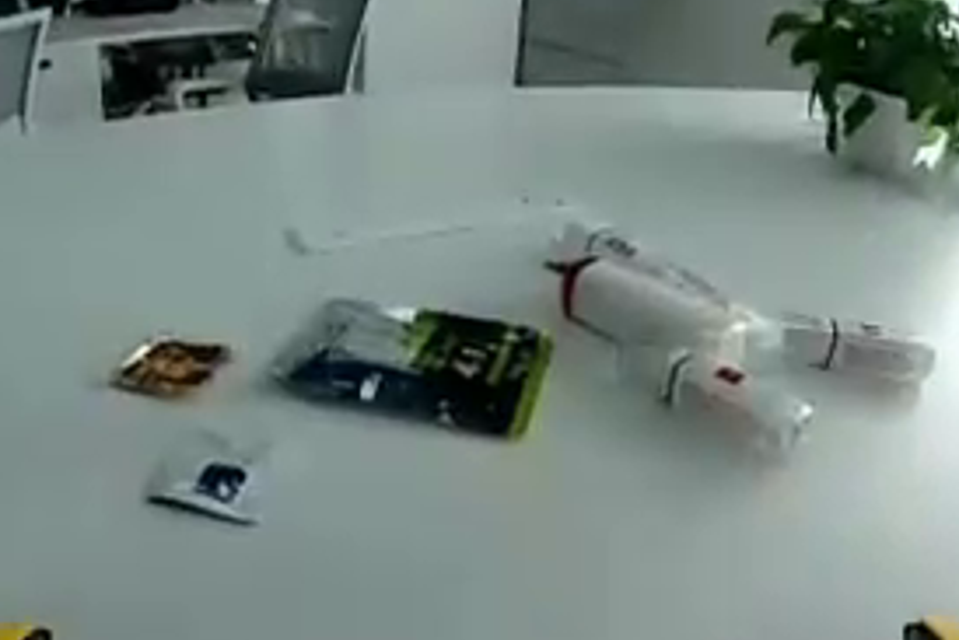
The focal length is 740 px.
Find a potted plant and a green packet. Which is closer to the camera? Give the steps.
Potted plant: at (904, 64), depth ≈ 89.8 cm
Green packet: at (407, 361), depth ≈ 44.7 cm
Comparison: 44.7 < 89.8
Closer: green packet
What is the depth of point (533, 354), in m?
0.468
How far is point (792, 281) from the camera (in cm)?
60.6
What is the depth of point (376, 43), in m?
2.852
